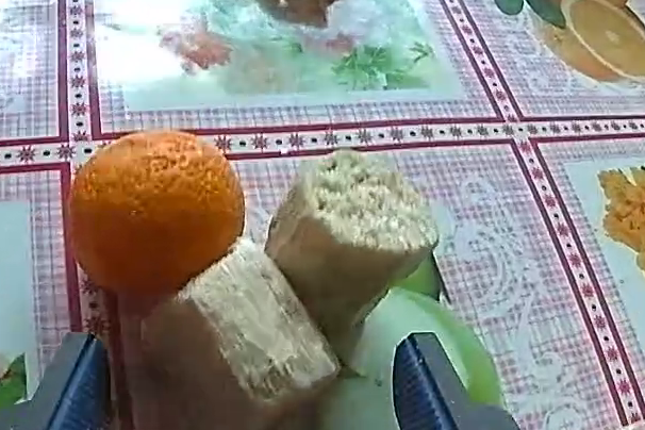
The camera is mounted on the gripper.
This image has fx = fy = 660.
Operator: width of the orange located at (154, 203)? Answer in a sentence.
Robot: From the image, the width of the orange located at (154, 203) is estimated at 0.035 m.
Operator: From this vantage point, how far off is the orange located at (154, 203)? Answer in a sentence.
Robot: Measured from the camera, the orange located at (154, 203) is 0.118 m away.
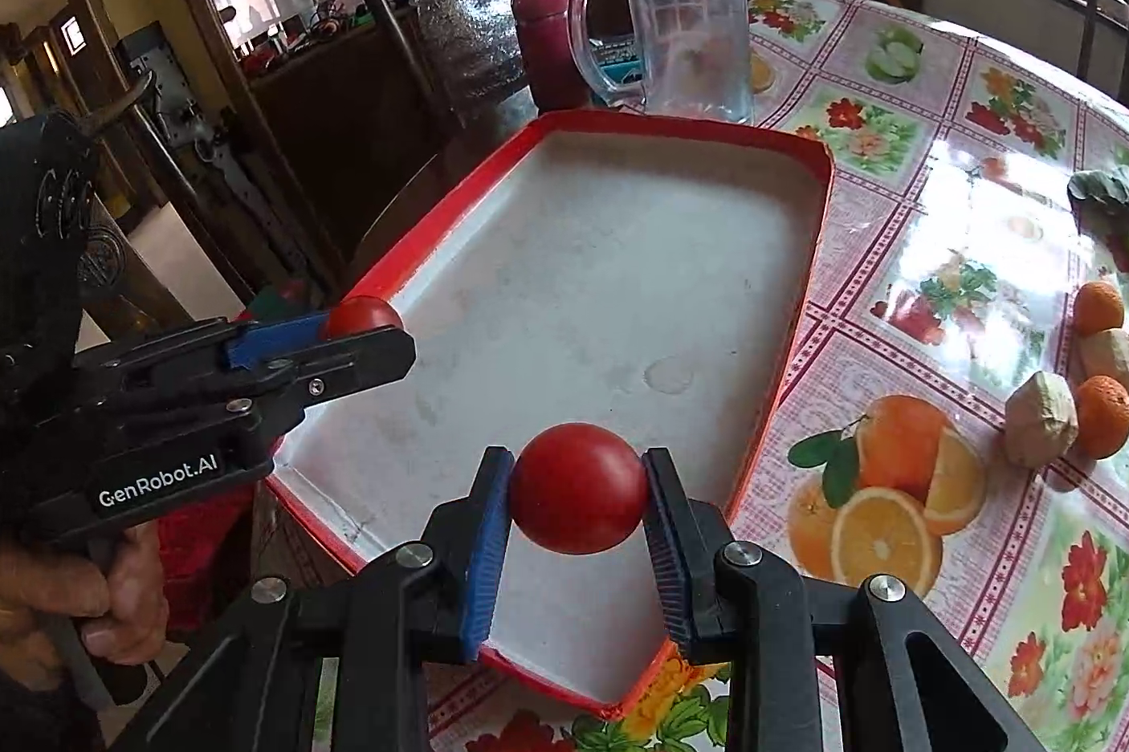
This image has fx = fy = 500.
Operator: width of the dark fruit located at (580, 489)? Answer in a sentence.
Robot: From the image, the width of the dark fruit located at (580, 489) is estimated at 0.030 m.
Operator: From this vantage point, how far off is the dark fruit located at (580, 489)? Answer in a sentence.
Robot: Measured from the camera, the dark fruit located at (580, 489) is 0.099 m away.
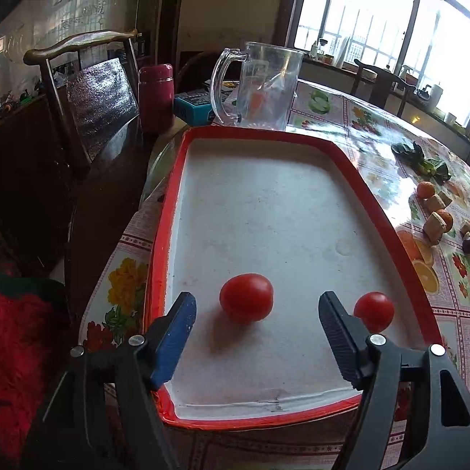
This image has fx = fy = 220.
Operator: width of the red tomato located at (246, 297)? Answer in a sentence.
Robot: From the image, the width of the red tomato located at (246, 297) is estimated at 0.034 m.
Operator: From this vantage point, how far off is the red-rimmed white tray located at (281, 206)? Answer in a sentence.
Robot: Measured from the camera, the red-rimmed white tray located at (281, 206) is 0.225 m away.
